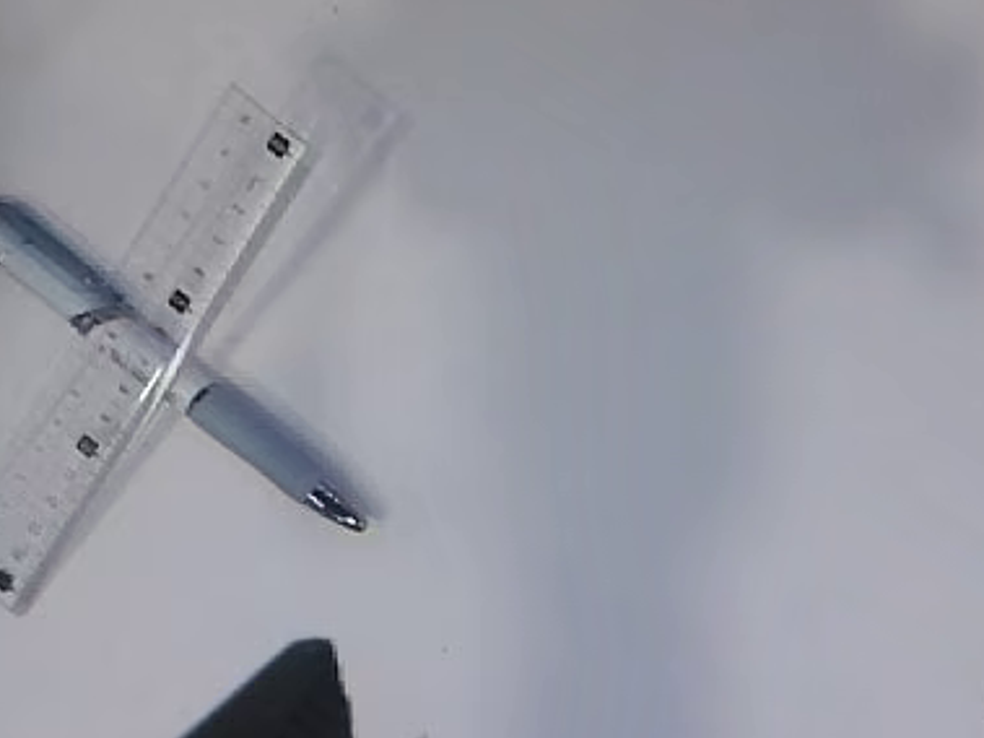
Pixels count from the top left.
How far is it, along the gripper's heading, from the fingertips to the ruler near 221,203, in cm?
Looks like 21.8cm.

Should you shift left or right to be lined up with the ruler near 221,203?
Hmm, left.

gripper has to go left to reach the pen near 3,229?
yes

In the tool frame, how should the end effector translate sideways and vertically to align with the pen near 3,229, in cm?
Go 17.1cm to the left and 2.6cm down.

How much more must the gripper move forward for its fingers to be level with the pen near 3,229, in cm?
23.6cm along the approach axis.

